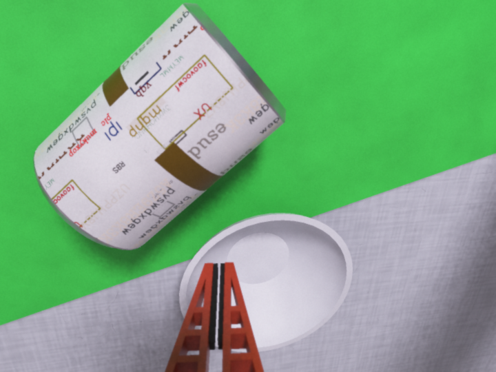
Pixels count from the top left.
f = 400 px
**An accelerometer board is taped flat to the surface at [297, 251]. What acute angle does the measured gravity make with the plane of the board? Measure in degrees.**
52°

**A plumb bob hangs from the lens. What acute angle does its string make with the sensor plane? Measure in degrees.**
60°

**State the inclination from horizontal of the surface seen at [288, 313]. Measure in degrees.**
46°

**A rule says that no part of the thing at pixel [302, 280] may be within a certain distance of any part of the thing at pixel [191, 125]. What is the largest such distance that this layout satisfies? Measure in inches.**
1.2 in

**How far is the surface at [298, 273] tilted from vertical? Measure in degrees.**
51°

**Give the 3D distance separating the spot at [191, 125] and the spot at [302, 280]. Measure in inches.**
7.1 in

